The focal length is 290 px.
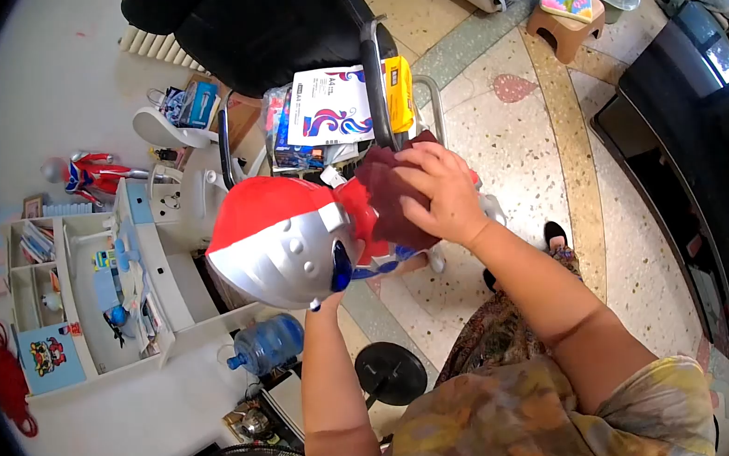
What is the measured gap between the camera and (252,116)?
57.87 inches

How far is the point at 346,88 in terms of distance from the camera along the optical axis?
0.762 m

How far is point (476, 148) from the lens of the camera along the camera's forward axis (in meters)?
1.071

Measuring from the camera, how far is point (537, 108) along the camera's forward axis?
3.051 feet

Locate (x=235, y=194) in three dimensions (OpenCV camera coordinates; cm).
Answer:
(-12.2, -3.1, 25.0)

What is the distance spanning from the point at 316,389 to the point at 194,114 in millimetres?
1504

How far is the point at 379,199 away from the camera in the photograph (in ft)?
1.096

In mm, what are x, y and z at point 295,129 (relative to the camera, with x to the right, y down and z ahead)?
(-200, -274, 759)

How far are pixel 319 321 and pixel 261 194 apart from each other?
0.192 metres

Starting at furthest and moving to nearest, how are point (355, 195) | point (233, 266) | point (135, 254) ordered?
point (135, 254), point (355, 195), point (233, 266)

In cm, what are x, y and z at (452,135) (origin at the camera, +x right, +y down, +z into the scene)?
(35.8, -38.2, 110.1)

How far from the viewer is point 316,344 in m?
0.350

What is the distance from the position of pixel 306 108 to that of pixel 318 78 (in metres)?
0.105

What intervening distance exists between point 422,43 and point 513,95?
50.2 centimetres

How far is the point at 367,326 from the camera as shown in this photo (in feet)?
4.435

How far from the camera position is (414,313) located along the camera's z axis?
1.248 m

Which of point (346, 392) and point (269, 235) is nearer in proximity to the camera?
point (269, 235)

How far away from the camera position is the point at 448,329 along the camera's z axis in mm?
1208

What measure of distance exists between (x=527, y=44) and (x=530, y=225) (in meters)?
0.804

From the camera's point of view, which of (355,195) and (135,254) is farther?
(135,254)

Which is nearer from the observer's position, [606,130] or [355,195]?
[355,195]

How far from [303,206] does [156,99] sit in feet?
5.703

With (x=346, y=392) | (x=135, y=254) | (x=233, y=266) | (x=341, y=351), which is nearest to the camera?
(x=233, y=266)
